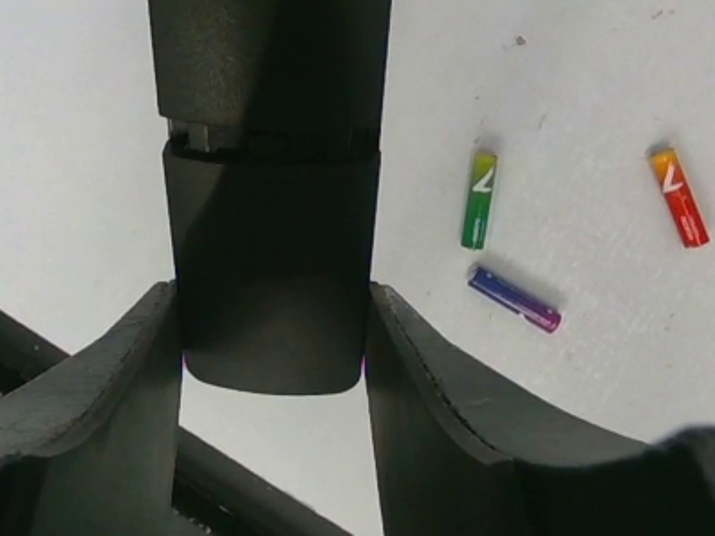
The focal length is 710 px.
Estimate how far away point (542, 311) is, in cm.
31.6
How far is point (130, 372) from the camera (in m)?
0.095
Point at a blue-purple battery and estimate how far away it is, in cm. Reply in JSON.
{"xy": [547, 318], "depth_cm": 31.5}
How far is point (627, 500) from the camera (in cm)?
3.2
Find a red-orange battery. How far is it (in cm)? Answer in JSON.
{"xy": [667, 168], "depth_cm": 29.6}
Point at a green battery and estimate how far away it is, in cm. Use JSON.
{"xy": [482, 174], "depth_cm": 31.5}
